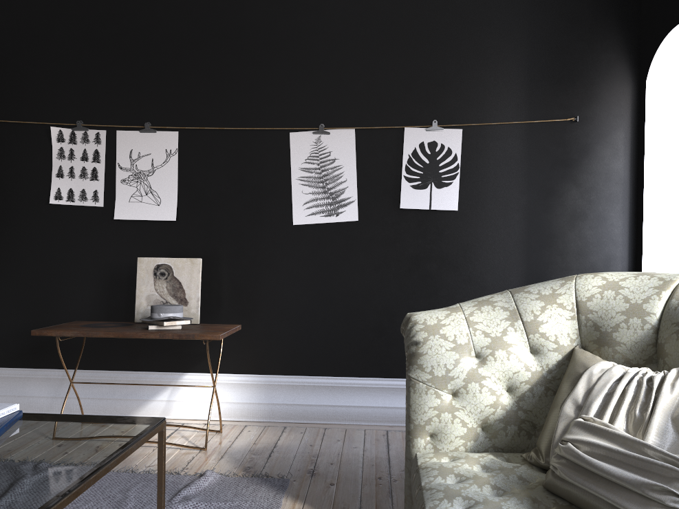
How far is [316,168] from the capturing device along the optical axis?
14.2 feet

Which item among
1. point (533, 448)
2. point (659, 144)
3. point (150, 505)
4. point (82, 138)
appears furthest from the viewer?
point (82, 138)

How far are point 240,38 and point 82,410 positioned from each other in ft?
9.15

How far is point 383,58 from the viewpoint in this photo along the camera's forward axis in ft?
14.2

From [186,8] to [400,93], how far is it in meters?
1.66

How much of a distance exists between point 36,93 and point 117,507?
10.2 ft

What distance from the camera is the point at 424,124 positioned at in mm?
4303

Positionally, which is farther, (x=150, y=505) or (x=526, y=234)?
(x=526, y=234)

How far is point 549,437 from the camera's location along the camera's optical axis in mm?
2105

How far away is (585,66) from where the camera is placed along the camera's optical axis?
4.24 m

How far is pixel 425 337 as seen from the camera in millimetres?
2492

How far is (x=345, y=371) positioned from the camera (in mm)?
4322

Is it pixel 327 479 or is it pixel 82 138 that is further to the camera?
pixel 82 138

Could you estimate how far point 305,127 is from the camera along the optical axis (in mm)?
4350

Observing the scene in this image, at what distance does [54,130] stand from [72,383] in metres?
1.84

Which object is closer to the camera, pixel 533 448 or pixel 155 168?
pixel 533 448

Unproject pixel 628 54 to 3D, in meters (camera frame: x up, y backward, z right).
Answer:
(1.37, -4.22, 1.99)

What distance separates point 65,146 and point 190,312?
159 cm

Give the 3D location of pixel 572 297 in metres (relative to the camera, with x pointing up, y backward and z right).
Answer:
(-0.17, -2.43, 0.93)

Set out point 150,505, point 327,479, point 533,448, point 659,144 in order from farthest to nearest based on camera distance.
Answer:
point 659,144 > point 327,479 > point 150,505 > point 533,448

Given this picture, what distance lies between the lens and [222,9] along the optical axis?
173 inches

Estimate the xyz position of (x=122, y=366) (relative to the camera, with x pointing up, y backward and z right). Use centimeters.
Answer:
(-81, -442, -157)

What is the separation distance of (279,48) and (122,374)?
2604 mm
